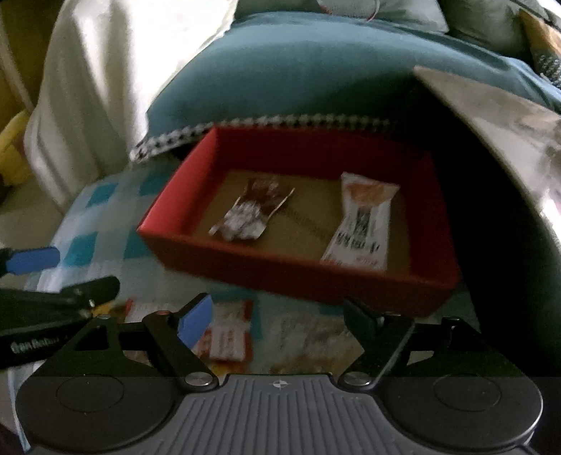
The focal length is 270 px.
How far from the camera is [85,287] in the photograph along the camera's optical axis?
0.132 meters

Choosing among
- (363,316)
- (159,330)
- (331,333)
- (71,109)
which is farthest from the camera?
(71,109)

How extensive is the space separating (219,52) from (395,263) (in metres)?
0.359

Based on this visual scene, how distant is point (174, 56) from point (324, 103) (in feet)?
0.777

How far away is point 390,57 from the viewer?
288mm

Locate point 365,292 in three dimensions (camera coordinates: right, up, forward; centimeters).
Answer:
(6.8, -5.2, 20.3)

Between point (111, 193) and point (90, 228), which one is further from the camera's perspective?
point (111, 193)

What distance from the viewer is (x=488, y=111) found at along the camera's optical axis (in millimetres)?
204

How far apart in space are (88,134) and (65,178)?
4.96 inches

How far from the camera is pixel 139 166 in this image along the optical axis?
0.402m

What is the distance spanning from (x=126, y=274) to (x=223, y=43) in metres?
0.380

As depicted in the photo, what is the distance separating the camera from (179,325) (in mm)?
90

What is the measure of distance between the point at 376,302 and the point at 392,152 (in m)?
0.180

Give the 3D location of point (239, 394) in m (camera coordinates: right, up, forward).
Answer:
(-0.009, -0.037, 0.050)

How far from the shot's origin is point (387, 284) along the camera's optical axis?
18.6 cm

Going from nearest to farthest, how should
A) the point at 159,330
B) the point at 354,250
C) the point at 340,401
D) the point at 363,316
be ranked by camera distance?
the point at 340,401
the point at 159,330
the point at 363,316
the point at 354,250

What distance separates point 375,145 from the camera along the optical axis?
0.958 feet

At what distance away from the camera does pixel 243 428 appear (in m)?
0.040

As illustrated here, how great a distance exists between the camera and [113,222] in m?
0.326

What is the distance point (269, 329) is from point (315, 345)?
4.5cm

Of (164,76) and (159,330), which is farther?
(164,76)

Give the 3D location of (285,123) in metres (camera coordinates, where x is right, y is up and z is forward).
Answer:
(0.006, 0.134, 0.326)

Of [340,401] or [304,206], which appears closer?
[340,401]
